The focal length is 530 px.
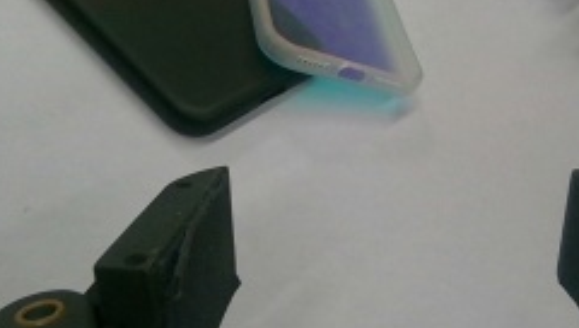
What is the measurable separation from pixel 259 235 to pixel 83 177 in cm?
5.8

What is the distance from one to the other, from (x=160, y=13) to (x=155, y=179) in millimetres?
69

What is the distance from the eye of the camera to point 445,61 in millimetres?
266

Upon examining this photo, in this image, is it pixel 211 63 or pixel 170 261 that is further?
pixel 211 63

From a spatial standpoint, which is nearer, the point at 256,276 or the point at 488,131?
the point at 256,276

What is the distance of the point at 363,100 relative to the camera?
23.0cm

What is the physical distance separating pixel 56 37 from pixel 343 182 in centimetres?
11.6

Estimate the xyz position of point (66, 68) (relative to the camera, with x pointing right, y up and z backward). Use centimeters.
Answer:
(-7.6, 3.3, -19.2)

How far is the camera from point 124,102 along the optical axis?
0.191 meters

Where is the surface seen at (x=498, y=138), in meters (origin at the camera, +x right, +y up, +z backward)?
(0.101, 0.012, -0.246)

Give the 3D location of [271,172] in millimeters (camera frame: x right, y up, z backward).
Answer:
(-6, -3, -194)

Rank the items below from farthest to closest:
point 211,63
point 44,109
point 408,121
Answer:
1. point 408,121
2. point 211,63
3. point 44,109

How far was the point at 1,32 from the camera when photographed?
19.3 centimetres

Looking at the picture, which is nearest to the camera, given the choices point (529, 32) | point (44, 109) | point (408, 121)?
point (44, 109)

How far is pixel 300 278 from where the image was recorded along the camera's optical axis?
17.3 centimetres

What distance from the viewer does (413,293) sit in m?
0.183

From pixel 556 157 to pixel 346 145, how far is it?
11.8cm

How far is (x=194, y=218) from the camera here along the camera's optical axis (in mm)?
83

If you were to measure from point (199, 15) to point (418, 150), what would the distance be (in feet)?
0.345

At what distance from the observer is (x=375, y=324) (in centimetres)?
17.1

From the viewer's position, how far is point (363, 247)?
18.7 centimetres

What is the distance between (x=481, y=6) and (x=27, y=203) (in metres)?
0.264
